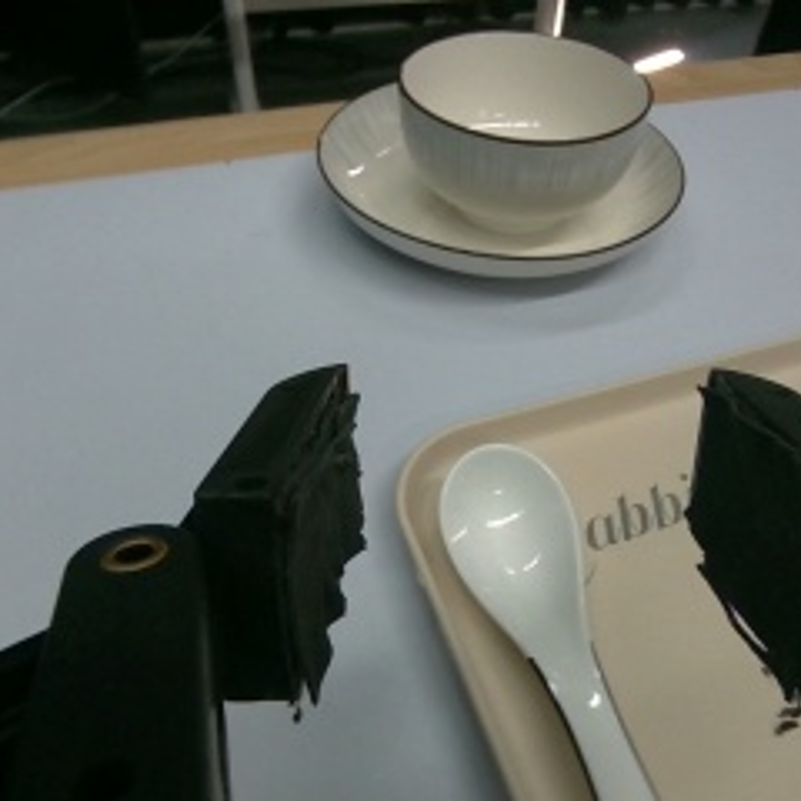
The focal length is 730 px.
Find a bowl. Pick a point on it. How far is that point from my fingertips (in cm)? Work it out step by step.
Where the fingertips would meet: pixel (522, 449), depth ≈ 11.4 cm
Bowl: pixel (525, 105), depth ≈ 36.9 cm
Ahead = object depth - fingertip depth = 36.9 - 11.4 = 25.5 cm
Right of the fingertips ≈ 2.3 cm
Down from the fingertips ≈ -15.9 cm
Total distance = √(ahead² + right² + down²) = √(25.5² + 2.3² + (-15.9)²) = 30.1 cm
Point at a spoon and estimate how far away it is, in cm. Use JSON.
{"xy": [505, 512], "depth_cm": 22.7}
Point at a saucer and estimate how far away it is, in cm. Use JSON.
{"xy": [388, 201], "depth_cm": 36.1}
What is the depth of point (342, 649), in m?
0.214
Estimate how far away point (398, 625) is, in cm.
22.0
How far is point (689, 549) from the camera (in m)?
0.241
